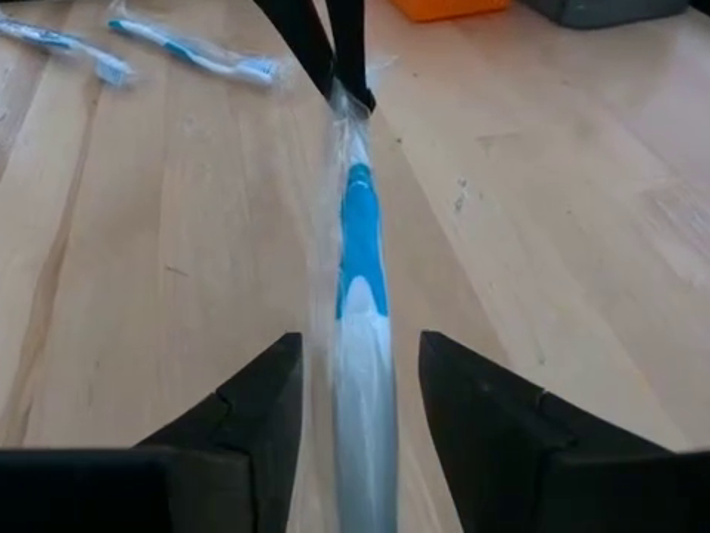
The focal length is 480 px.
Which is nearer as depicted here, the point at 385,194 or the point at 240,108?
the point at 385,194

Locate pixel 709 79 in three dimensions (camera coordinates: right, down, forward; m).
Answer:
(0.243, -0.129, 0.350)

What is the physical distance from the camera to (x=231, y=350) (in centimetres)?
19.1

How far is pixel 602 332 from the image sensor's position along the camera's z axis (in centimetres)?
20.5

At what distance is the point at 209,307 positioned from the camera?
20.4 centimetres

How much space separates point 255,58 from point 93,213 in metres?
0.186

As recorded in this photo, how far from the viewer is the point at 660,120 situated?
1.026 ft

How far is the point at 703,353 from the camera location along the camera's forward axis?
0.200m

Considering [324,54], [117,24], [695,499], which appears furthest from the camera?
[117,24]

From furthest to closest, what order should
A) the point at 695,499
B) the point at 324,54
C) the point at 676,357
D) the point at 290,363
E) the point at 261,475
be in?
the point at 676,357 > the point at 324,54 > the point at 290,363 > the point at 261,475 > the point at 695,499

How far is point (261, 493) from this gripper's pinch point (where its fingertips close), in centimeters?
5.1

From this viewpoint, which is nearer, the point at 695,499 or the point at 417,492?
the point at 695,499

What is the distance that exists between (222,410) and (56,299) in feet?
0.587

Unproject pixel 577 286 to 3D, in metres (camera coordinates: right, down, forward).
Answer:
(0.098, 0.009, 0.220)

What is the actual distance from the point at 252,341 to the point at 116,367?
0.180 ft

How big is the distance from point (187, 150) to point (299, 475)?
0.203 meters

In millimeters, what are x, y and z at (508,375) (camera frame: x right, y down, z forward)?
(26, 19, 84)

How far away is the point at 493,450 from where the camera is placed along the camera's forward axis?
2.88 inches

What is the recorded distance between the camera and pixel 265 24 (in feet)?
1.324

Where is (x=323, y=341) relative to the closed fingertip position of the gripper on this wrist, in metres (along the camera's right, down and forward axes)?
(-0.014, 0.012, 0.086)

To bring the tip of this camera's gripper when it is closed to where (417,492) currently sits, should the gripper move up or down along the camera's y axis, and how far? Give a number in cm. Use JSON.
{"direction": "down", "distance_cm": 5.5}

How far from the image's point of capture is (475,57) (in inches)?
14.45

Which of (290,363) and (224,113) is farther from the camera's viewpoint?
(224,113)

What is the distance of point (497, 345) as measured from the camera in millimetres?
198

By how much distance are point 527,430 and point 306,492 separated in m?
0.113

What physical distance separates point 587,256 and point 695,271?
4.6 centimetres

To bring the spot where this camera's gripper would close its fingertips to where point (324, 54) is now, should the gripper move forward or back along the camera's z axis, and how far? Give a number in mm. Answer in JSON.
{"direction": "forward", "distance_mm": 39}
